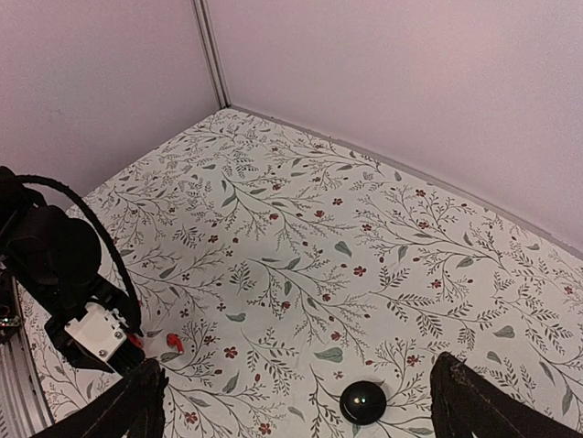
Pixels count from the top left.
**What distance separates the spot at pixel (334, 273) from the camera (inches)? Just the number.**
16.5

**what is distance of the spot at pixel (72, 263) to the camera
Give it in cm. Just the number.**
21.3

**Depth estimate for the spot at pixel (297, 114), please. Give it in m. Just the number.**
0.713

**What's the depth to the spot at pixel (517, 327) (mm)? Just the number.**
312

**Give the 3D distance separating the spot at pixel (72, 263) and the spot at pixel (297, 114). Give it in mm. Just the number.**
608

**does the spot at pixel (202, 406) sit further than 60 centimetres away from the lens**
No

